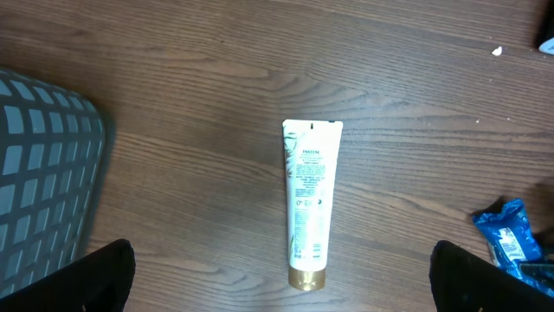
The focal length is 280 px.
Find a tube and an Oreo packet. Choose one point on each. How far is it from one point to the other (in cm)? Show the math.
Tube: at (312, 137), depth ≈ 36.4 cm
Oreo packet: at (505, 226), depth ≈ 33.9 cm
Offset across the image ≈ 25.7 cm
Depth offset = 36.4 - 33.9 = 2.5 cm
Straight-line distance = √(offset across the image² + depth offset²) = √(25.7² + 2.5²) = 25.8 cm
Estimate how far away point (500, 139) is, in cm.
36.1
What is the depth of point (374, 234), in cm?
38.5
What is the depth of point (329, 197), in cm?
36.2
